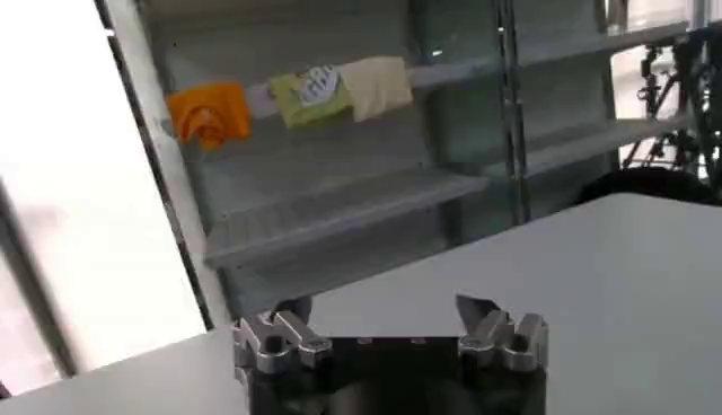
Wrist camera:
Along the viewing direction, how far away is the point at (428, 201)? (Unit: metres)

1.16 metres

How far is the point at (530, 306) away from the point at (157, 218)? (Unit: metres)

1.45 metres

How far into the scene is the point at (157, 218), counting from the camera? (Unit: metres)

1.46 metres

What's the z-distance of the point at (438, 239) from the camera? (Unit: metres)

1.59 metres

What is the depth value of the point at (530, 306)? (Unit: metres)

0.41 metres

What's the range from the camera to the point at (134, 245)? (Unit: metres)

1.47 metres

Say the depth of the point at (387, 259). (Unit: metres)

1.54 metres

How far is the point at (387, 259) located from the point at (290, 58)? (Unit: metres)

0.86 metres

